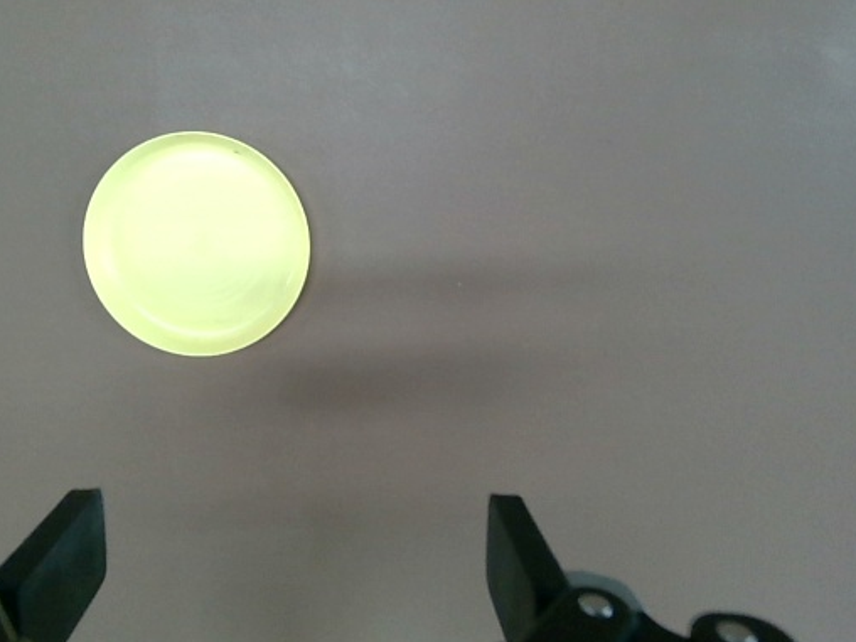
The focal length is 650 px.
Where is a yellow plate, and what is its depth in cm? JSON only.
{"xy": [196, 233], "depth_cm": 54.6}
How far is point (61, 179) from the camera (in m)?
0.544
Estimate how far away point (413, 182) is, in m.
0.544
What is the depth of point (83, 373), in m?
0.568
